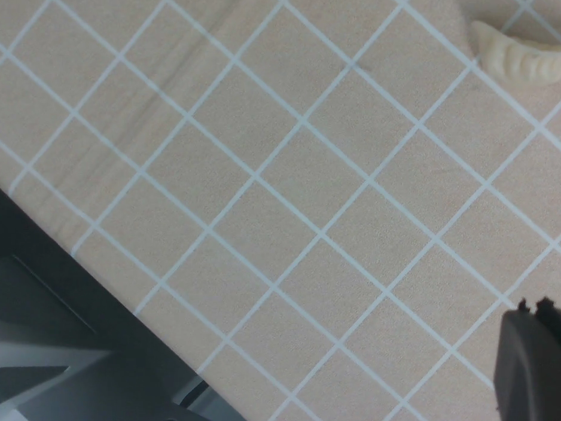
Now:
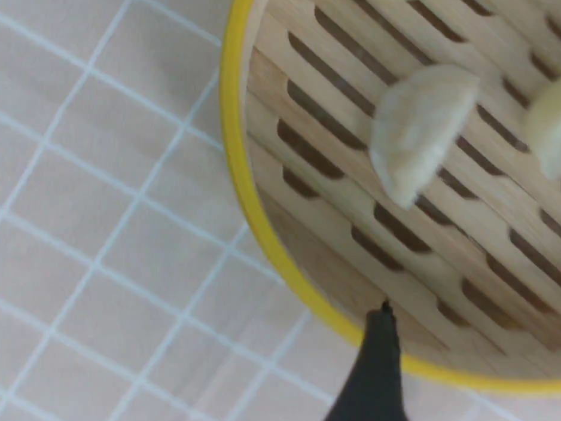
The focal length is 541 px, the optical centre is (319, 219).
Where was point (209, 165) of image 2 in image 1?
out of view
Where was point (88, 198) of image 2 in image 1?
out of view
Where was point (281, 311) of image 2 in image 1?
out of view
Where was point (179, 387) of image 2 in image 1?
out of view
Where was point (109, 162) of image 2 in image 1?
out of view
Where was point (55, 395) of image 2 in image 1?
out of view
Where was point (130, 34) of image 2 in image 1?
out of view
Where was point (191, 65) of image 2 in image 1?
out of view
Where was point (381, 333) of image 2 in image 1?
on the gripper
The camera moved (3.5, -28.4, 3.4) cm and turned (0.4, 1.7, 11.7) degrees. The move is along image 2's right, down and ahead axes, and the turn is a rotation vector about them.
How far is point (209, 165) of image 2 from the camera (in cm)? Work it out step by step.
Match in image 1: out of view, so can't triangulate
Depth ≈ 24.1 cm
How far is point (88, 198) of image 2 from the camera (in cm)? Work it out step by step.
Match in image 1: out of view, so can't triangulate
Depth ≈ 24.4 cm
